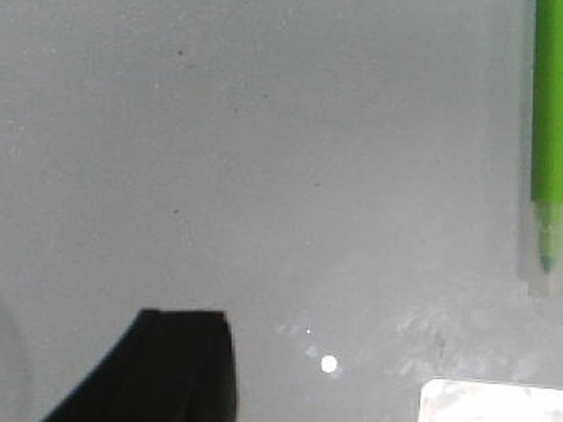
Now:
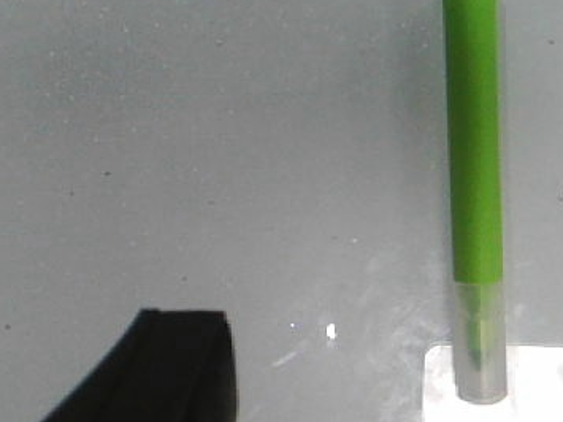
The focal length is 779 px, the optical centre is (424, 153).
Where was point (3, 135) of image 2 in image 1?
[187, 60]
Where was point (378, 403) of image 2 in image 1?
[461, 297]
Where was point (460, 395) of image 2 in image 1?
[528, 296]
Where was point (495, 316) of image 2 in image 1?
[560, 235]
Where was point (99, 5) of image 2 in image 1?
out of view
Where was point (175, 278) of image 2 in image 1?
[309, 183]
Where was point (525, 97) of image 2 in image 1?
out of view
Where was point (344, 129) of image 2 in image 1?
[450, 76]
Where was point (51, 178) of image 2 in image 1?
[221, 96]
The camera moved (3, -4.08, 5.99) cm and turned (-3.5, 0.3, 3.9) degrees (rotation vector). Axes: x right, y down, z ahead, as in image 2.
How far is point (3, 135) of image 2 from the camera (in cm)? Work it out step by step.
In image 1: (187, 60)
Lens distortion: small
With the camera's turn undone = (187, 60) rotated by (3.5, -0.3, -3.9) degrees = (173, 28)
Shift in x = 173 - 3 = 170 px
Pixels from centre = 173 - 424 = -251 px
Depth = (focal length * move right - pixels from centre * move ahead) / shift = (779 * 3 - (-251) * 5.99) / 170 = (2337 - (-1503.49)) / 170 = 3840.49 / 170 = 22.6 cm
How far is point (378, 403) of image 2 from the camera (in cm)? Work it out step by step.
In image 1: (461, 297)
Lens distortion: small
With the camera's turn undone = (461, 297) rotated by (3.5, -0.3, -3.9) degrees = (465, 246)
Shift in y = 246 - 403 = -157 px
Pixels from centre = 246 - 153 = 93 px
Depth = (focal length * move down - pixels from centre * move ahead) / shift = (779 * (-4.08) - 93 * 5.99) / (-157) = (-3178.32 - 557.07) / (-157) = -3735.39 / (-157) = 23.8 cm
